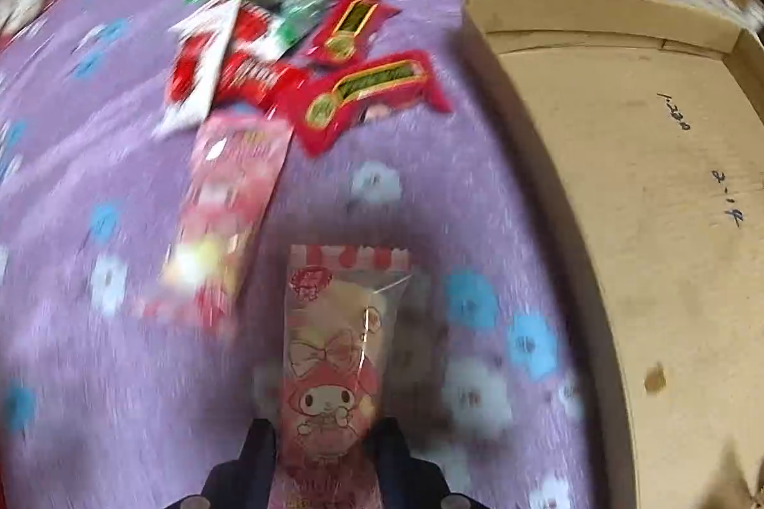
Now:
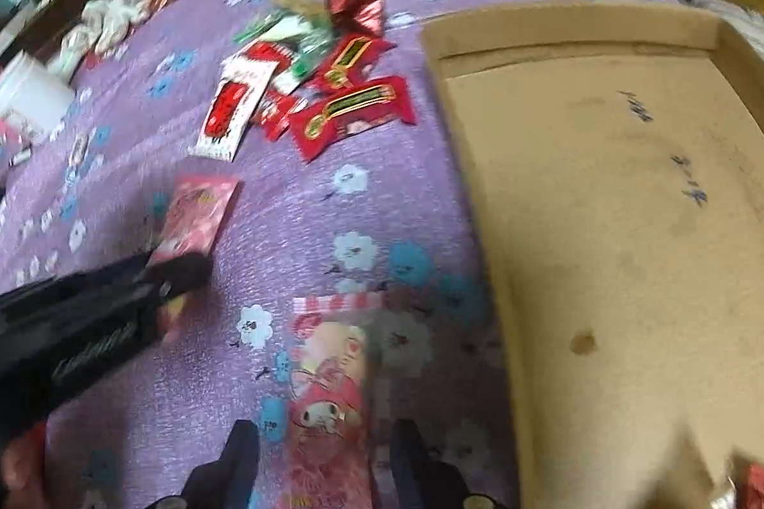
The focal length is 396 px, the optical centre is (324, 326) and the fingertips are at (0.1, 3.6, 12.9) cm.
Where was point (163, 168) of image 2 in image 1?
[102, 167]
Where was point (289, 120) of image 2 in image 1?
[285, 100]
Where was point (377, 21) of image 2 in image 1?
out of view
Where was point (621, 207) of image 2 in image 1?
[675, 229]
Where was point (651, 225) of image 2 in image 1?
[700, 250]
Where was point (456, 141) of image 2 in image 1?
[521, 135]
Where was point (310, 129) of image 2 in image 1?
[314, 113]
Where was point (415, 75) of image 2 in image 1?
[438, 50]
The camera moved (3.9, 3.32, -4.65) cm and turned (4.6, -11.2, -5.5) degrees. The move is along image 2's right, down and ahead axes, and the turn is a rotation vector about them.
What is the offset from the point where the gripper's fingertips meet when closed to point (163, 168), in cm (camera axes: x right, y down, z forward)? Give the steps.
Match in image 1: (102, 167)
Lens distortion: too large to triangulate
Depth ≈ 23.8 cm
Right of the camera ≈ -11.0 cm
Down from the camera ≈ -10.8 cm
From the fingertips = (right, down, depth) - fingertips = (-11.0, -10.8, 23.8) - (0.1, 3.6, 12.9) = (-11.1, -14.4, 10.9) cm
Between the fingers? no
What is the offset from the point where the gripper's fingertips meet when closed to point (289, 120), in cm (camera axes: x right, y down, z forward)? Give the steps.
Match in image 1: (285, 100)
Lens distortion: noticeable, but triangulation still works here
With the camera's turn undone = (285, 100) rotated by (-4.6, 11.2, 5.5) degrees = (382, 140)
Parallax in x = 382 - 289 = 93 px
Pixels from centre = 382 - 324 = 58 px
Depth = (focal length * move right - pixels from centre * move ahead) / parallax = (396 * 3.9 - 58 * (-4.65)) / 93 = (1544.4 - (-269.7)) / 93 = 1814.1 / 93 = 19.5 cm
Right of the camera ≈ -1.9 cm
Down from the camera ≈ -11.3 cm
From the fingertips = (right, down, depth) - fingertips = (-1.9, -11.3, 19.5) - (0.1, 3.6, 12.9) = (-2.0, -14.9, 6.6) cm
Between the fingers? no
